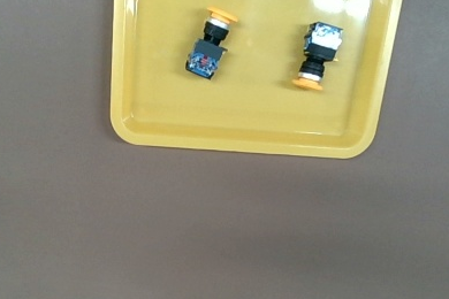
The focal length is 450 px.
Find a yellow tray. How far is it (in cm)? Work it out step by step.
Position in the image: (134, 31)
Opposite edges: (113, 24), (391, 45)
Size in the image = sqrt((391 - 113)^2 + (45 - 24)^2) = 279 px
Real size ≈ 33.4 cm
Depth = focal length * real size / size in the image = 450 * 33.4 / 279 = 53.9 cm
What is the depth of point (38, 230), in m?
0.619
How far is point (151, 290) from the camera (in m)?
0.647
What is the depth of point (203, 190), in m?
0.605
